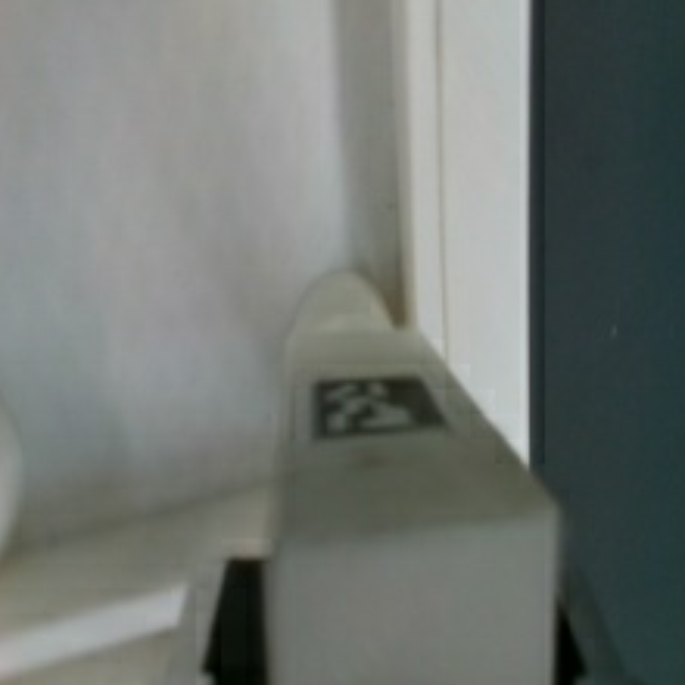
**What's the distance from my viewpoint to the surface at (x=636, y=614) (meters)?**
0.180 meters, roughly.

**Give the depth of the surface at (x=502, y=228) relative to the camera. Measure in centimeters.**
It's 12.7 centimeters away.

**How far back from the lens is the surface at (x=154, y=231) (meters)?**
Close to 0.151 meters.

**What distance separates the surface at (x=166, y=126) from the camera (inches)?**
Around 5.7 inches.

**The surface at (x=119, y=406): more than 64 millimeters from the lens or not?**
Yep

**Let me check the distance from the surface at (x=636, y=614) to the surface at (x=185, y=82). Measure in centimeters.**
I get 18.6 centimeters.

